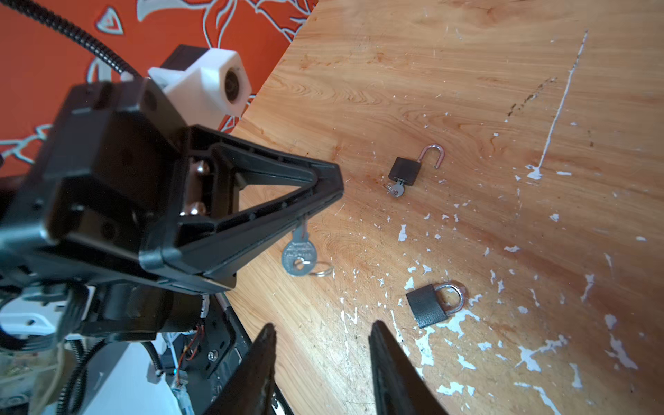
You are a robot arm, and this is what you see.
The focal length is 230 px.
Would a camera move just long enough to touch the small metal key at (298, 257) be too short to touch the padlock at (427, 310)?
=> Yes.
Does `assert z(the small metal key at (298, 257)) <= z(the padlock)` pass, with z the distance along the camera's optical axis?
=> Yes.
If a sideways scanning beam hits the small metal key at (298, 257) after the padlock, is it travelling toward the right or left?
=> Left.
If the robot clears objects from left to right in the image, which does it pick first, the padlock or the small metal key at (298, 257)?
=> The small metal key.
